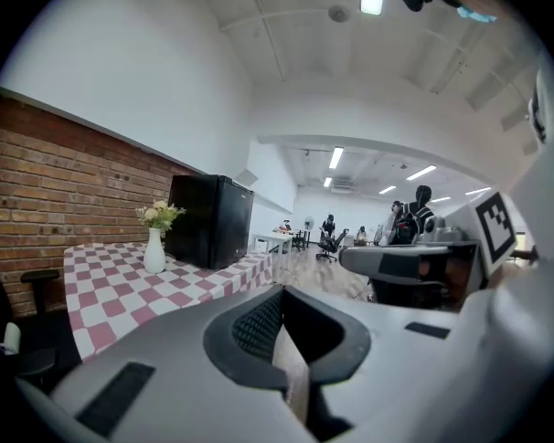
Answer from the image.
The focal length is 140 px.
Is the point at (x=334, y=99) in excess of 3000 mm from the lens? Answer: Nope.
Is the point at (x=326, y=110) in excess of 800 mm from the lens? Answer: Yep.
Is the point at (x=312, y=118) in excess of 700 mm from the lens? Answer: Yep.
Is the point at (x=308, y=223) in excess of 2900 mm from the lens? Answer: Yep.
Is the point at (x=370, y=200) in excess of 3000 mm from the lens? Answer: Yep.
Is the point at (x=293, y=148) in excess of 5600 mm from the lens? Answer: Nope.
